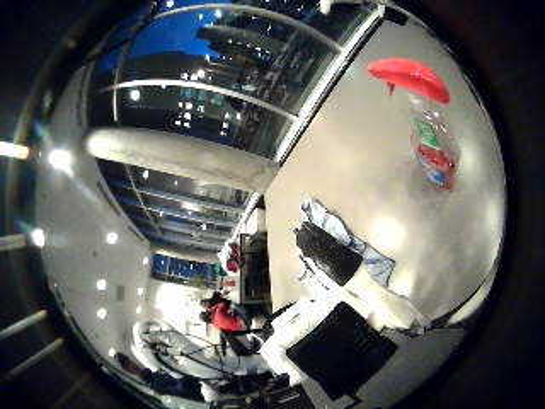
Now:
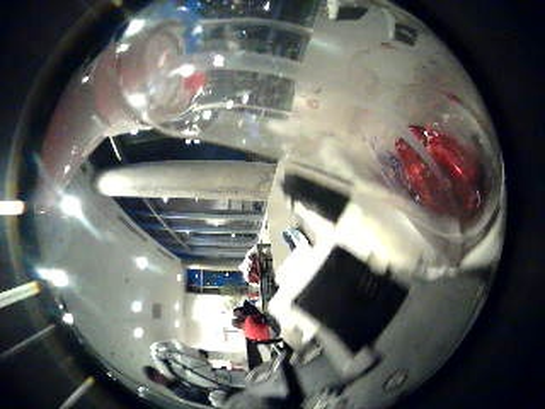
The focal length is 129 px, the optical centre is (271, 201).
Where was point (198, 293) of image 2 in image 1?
[162, 281]
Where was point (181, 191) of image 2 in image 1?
[173, 165]
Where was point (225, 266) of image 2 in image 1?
[195, 256]
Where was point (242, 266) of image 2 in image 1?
[221, 254]
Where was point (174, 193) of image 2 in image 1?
[164, 166]
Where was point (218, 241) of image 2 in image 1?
[191, 228]
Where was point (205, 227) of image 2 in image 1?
[180, 211]
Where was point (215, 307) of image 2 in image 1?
[179, 298]
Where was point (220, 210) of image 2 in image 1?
[198, 195]
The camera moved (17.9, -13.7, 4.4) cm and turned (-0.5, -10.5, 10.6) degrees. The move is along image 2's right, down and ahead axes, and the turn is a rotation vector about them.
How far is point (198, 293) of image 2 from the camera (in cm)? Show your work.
Same point in image 1: (162, 281)
Lens distortion: too large to triangulate
Depth: about 515.1 cm
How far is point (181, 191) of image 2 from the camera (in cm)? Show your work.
Same point in image 1: (173, 165)
Lens distortion: too large to triangulate
Depth: about 164.0 cm
